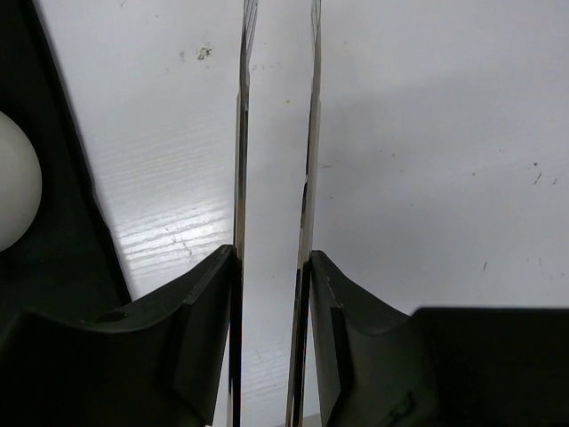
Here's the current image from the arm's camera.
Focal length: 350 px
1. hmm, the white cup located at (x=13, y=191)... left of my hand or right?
Left.
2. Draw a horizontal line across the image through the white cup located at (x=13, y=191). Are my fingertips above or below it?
Below.
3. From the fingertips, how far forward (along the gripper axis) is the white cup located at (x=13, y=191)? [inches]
2.3 inches.
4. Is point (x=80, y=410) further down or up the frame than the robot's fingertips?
Down.
